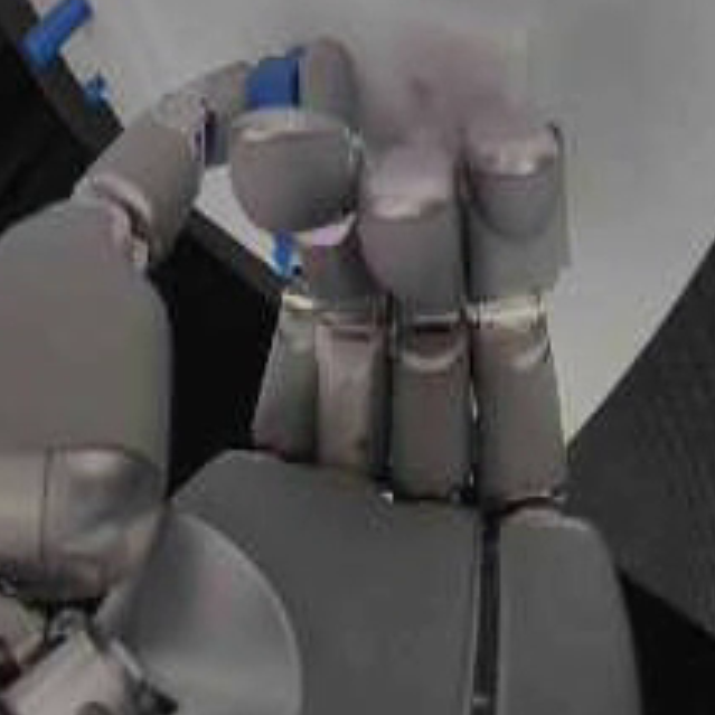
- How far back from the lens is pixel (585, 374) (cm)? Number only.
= 17
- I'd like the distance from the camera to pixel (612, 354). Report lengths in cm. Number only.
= 15
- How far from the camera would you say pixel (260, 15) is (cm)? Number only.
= 12
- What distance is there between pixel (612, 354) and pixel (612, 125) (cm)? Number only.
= 8
